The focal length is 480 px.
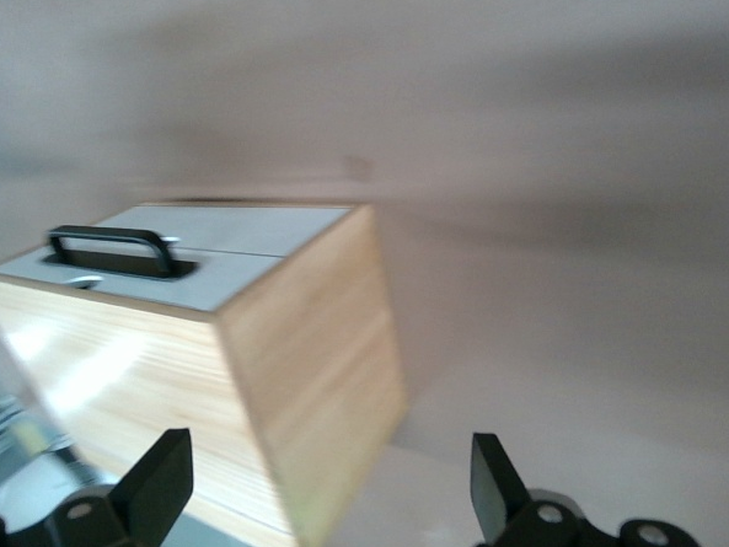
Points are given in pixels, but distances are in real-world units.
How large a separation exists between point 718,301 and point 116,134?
2.038 ft

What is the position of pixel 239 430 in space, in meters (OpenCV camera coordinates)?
(-0.089, 0.112, 0.340)

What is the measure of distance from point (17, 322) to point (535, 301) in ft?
1.54

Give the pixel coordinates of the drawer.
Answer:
[205,285]

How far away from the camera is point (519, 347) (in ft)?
1.41

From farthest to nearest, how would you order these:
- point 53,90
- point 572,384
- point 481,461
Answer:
point 53,90, point 572,384, point 481,461

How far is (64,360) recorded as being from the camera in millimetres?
431

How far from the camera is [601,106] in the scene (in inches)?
12.06

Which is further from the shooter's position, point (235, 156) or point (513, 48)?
point (235, 156)

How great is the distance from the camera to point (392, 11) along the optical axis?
1.117ft

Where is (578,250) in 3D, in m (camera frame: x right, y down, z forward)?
(0.163, -0.018, 0.360)

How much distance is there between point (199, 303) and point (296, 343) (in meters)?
0.09

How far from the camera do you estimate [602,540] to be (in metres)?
0.10

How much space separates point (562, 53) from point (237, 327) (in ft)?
0.91

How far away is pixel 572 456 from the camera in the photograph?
0.46 m

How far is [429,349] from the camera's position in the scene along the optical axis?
19.11 inches

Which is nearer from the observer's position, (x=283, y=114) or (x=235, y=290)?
(x=235, y=290)

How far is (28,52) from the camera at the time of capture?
1.866ft
